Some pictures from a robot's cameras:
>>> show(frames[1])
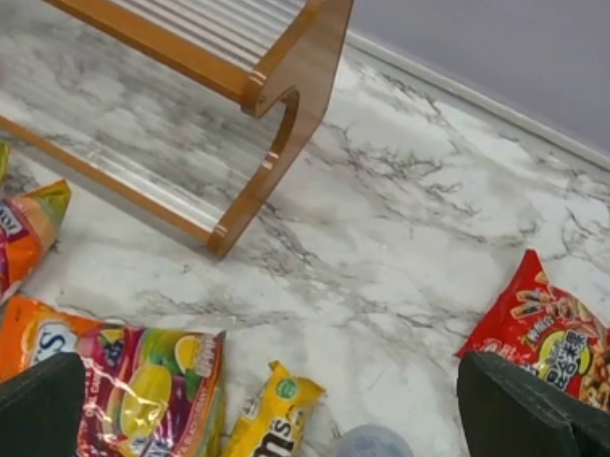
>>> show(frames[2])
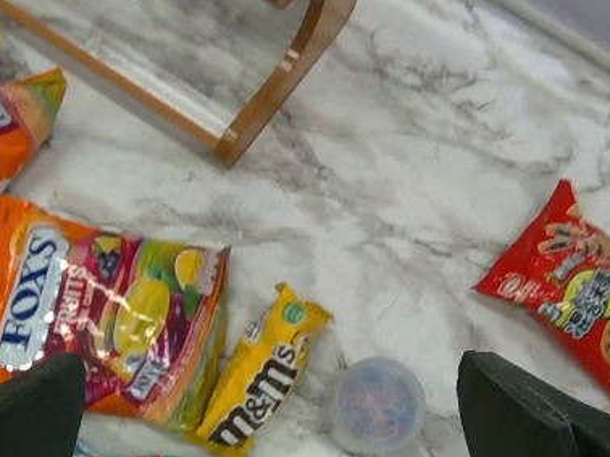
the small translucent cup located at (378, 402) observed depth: 39.6 cm
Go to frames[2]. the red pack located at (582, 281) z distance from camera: 45.1 cm
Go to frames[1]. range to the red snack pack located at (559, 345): 47.9 cm
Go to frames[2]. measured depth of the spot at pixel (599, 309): 44.6 cm
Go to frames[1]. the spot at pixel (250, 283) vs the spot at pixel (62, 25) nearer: the spot at pixel (250, 283)
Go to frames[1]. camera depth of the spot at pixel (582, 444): 8.8 cm
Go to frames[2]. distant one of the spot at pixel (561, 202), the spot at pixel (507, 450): the spot at pixel (561, 202)
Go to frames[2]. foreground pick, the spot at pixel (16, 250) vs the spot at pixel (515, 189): the spot at pixel (16, 250)
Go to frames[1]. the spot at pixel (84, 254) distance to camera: 51.3 cm
